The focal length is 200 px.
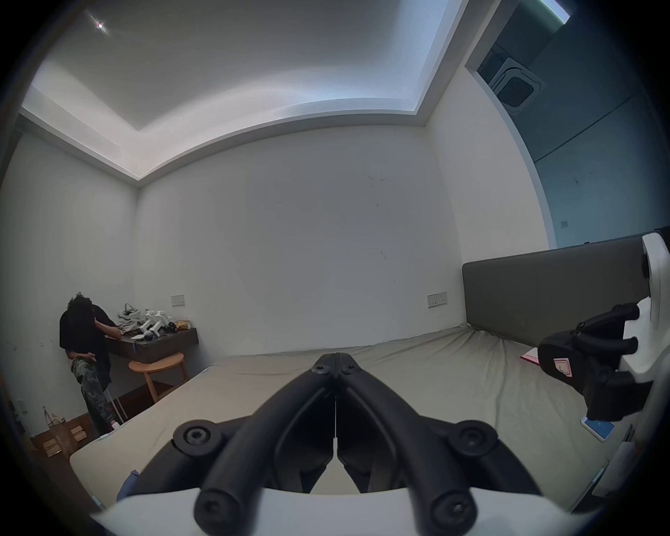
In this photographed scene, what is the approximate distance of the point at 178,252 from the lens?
142.0 cm

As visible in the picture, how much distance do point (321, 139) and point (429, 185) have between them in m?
0.992

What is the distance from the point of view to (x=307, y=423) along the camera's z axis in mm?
63

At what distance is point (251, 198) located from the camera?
143.9 centimetres

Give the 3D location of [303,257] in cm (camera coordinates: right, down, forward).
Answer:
(-22.7, -8.1, 141.0)

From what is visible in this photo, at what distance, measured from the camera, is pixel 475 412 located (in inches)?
17.50

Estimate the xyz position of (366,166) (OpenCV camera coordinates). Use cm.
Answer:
(25.0, -82.6, 144.8)

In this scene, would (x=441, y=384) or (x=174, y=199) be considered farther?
(x=174, y=199)

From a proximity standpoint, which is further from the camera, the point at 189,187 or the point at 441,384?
the point at 189,187

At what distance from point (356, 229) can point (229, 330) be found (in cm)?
126.0

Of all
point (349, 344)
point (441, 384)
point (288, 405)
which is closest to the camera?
point (288, 405)

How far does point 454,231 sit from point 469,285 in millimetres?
454

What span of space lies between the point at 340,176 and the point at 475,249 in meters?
1.173

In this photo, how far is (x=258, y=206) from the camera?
1.435 metres

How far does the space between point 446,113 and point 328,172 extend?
1130 millimetres

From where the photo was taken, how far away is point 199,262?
141.4 cm

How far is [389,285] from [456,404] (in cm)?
94.8

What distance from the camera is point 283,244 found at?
55.75 inches

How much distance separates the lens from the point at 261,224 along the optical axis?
1.426 m

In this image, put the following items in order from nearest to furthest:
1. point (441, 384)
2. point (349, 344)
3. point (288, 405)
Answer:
point (288, 405), point (441, 384), point (349, 344)

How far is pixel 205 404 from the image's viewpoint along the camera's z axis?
2.167 ft

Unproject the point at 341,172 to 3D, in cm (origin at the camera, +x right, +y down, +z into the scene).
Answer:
(4.5, -75.9, 144.6)

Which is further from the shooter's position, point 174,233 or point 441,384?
point 174,233
